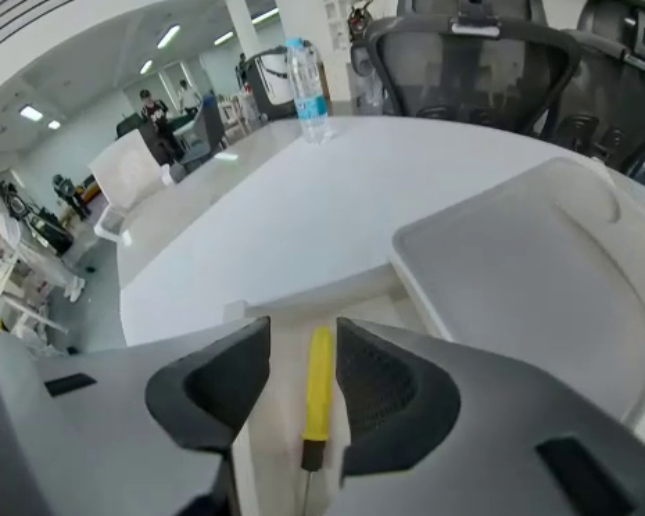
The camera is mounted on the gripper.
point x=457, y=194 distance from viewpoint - 25.4 cm.
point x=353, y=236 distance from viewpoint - 24.9 cm.
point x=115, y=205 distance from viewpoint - 104.9 cm.
